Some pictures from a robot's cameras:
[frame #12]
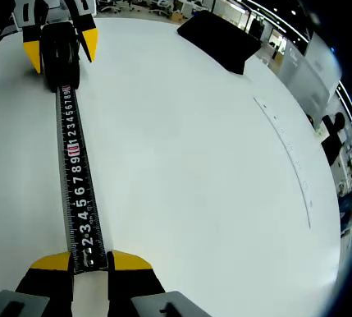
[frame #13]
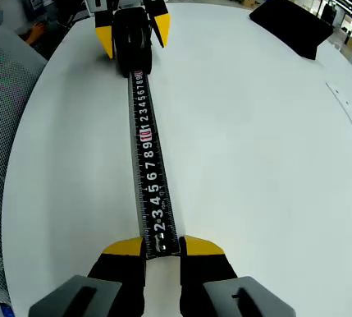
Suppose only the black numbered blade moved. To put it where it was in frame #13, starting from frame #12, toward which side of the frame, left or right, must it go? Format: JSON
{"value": "right"}
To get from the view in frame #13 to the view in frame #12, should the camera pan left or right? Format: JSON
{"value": "right"}
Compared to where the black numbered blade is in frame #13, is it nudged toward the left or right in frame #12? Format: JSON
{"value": "left"}
